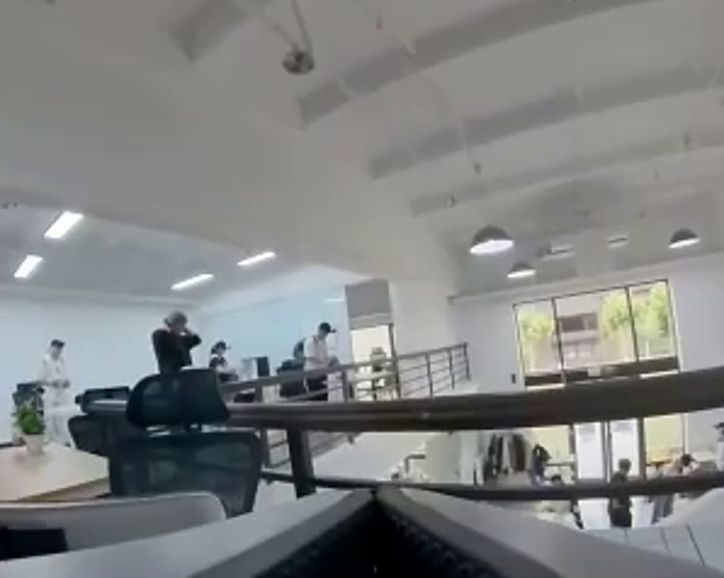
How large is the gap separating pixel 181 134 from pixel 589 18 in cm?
352.9

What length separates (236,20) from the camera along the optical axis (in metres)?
2.188

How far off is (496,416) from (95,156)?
2.592 meters

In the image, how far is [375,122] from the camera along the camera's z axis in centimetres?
398.0

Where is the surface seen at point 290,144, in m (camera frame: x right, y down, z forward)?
(-0.755, -1.515, 3.687)

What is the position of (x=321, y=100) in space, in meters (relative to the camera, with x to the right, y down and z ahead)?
(-0.415, -1.907, 3.491)

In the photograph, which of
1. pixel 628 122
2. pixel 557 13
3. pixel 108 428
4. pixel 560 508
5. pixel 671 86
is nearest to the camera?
pixel 108 428

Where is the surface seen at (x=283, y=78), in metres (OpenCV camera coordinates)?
(-0.735, -1.935, 3.104)

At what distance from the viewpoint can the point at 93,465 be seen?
138.4 centimetres

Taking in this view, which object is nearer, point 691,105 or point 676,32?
point 676,32

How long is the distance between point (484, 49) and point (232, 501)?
372.4 cm

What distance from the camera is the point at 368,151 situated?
4.614 metres

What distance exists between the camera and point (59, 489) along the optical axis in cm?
103.3

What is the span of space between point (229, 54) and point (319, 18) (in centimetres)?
78.2

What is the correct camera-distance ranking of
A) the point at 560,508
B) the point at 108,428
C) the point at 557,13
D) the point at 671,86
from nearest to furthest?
the point at 108,428 < the point at 557,13 < the point at 671,86 < the point at 560,508

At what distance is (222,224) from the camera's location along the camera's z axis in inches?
112.18

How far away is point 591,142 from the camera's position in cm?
416.5

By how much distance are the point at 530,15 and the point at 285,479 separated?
363.1cm

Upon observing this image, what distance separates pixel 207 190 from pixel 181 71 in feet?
3.154

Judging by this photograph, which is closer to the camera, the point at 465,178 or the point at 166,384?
the point at 166,384

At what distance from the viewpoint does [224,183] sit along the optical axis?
9.523ft

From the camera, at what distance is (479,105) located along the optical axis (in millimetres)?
3785

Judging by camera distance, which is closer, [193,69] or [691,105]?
[193,69]
